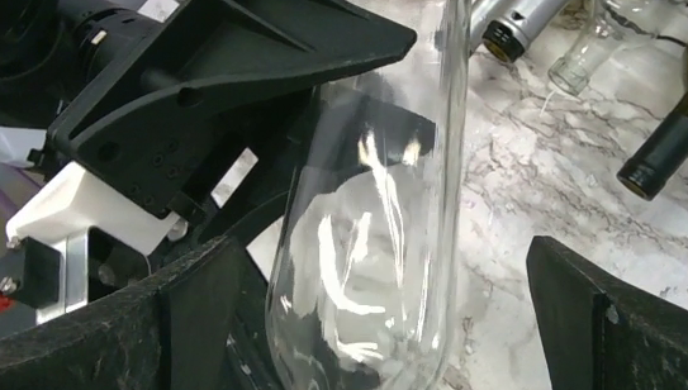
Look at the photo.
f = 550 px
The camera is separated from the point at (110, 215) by 238 millimeters.
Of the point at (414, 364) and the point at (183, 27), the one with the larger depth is the point at (183, 27).
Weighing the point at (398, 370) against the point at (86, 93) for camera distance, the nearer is the point at (398, 370).
